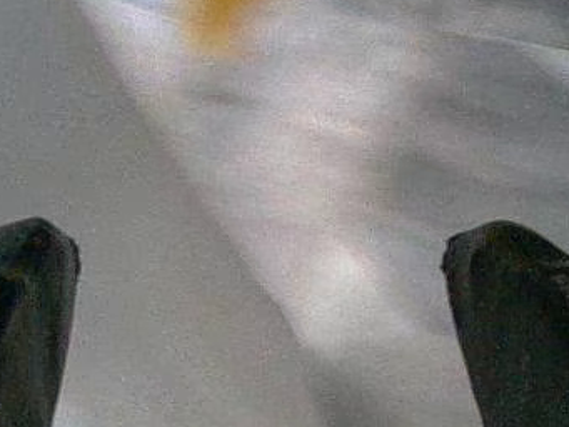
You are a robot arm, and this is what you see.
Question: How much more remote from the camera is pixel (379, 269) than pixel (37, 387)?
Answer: Depth difference is 75.6 cm.

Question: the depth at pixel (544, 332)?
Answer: I'd say 7.3 cm.

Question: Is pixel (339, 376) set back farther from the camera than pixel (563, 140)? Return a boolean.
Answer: False

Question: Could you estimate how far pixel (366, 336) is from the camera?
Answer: Somewhere near 79.8 cm.

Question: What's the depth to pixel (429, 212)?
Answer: Roughly 87.2 cm from the viewpoint.

